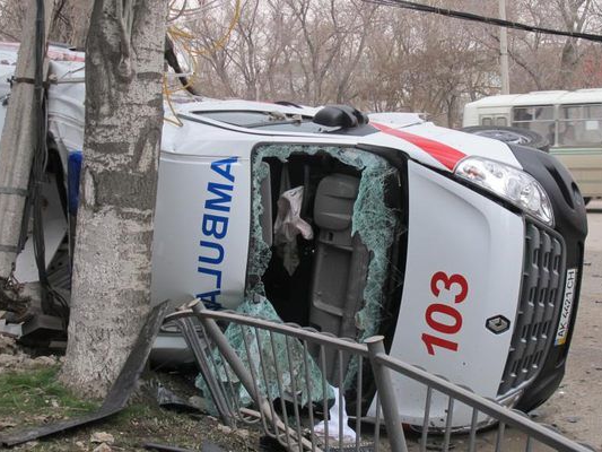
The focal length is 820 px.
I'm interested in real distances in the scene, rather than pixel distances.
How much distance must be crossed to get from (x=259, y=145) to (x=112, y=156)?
34.8 inches

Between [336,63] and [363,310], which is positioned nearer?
[363,310]

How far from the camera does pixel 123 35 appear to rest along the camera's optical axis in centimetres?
366

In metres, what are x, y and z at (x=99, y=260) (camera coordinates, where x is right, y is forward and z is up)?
(-0.92, 3.76, -0.16)

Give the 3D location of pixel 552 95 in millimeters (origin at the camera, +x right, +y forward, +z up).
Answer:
(5911, 19012, 3062)

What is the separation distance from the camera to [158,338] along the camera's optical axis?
440 cm

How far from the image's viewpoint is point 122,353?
3818mm

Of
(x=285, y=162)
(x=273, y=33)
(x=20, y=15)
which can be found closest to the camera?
(x=285, y=162)

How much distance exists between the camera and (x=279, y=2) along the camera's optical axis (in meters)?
26.3

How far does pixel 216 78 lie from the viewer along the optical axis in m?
27.1

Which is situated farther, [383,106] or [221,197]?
[383,106]

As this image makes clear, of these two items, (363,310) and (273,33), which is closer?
(363,310)

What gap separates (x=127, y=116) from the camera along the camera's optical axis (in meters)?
3.74

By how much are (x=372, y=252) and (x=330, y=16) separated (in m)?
24.0

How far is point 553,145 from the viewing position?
18.7 metres

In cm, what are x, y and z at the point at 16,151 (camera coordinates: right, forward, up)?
(-160, 463, 42)

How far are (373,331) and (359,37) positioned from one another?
82.1ft

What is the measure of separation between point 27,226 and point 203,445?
1.95 meters

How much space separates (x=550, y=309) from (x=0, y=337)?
316 centimetres

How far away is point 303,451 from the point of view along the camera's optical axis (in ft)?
11.6

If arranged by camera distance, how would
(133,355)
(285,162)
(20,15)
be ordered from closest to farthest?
(133,355), (285,162), (20,15)

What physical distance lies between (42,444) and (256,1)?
22560mm

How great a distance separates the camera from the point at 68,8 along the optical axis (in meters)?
12.1
